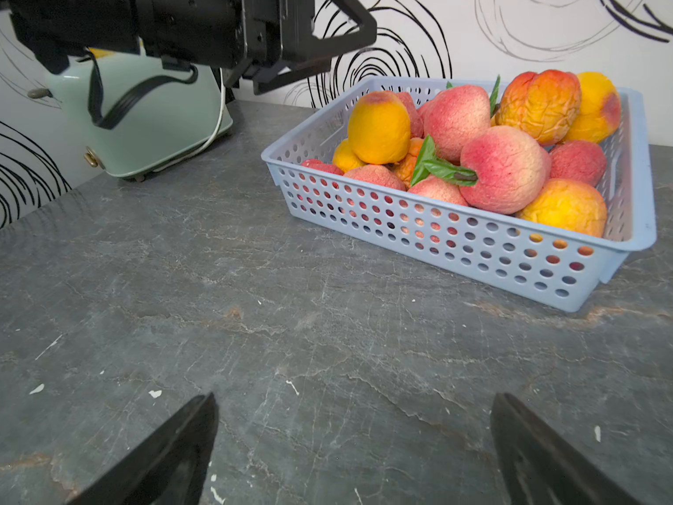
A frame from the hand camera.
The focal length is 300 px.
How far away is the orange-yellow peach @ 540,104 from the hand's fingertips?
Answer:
294mm
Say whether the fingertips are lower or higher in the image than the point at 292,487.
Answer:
higher
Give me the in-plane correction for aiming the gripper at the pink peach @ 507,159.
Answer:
116mm to the right and 39mm up
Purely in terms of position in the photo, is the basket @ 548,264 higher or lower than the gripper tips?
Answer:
higher
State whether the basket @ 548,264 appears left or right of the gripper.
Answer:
right
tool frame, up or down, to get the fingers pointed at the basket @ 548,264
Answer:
down
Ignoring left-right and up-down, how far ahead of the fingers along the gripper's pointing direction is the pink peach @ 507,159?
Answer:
165mm
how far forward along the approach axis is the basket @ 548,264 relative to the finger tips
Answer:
128mm
